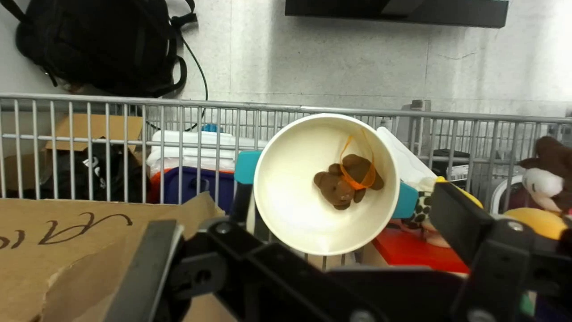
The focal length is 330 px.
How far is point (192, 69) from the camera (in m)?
1.05
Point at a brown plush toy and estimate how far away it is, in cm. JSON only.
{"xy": [340, 185], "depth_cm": 30.7}
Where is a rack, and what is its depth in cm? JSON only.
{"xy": [286, 108], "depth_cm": 32.9}
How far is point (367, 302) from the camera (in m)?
0.07
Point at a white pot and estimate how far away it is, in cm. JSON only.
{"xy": [288, 183], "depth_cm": 31.6}
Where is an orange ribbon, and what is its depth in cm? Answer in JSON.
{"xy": [357, 184], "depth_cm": 30.8}
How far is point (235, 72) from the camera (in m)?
1.04
